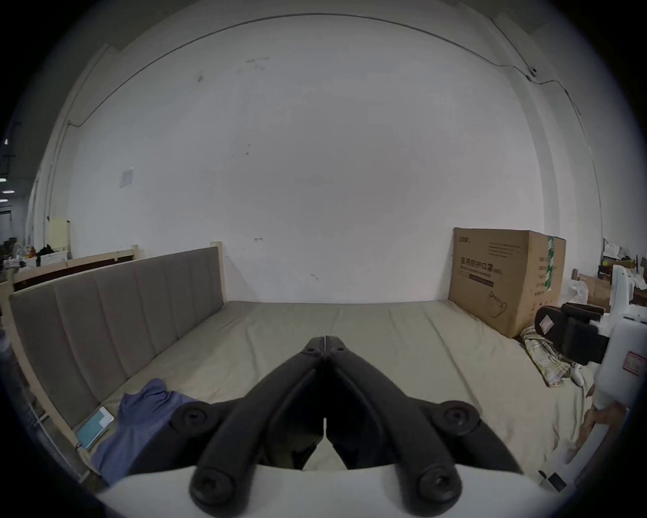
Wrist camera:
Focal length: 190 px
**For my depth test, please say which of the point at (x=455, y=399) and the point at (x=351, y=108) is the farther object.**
Farther: the point at (x=351, y=108)

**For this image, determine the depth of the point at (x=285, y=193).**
1052 mm from the camera.

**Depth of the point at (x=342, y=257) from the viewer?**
The point at (x=342, y=257) sits about 1110 mm away.

